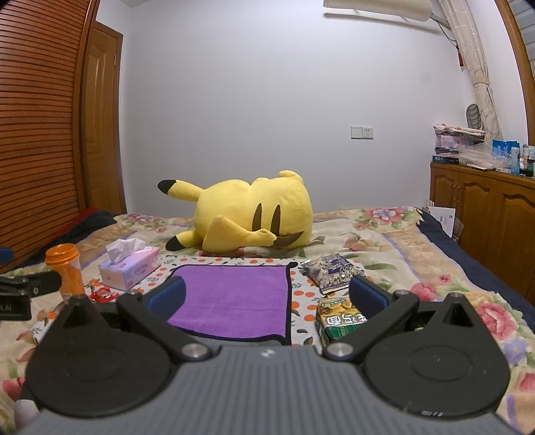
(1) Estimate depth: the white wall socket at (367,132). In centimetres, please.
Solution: Roughly 165.0 centimeters.
